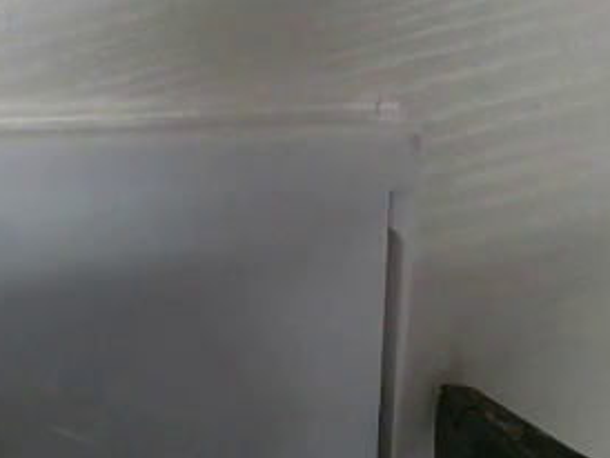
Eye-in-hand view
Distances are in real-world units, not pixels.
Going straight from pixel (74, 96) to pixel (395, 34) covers 4.7 cm.
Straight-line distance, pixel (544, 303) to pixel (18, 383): 8.8 cm.
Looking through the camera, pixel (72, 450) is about 14.7 cm away.
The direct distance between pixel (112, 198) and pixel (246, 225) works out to 2.1 cm.
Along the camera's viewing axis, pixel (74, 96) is 12.8 cm out.
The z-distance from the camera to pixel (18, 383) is 14.2 cm.
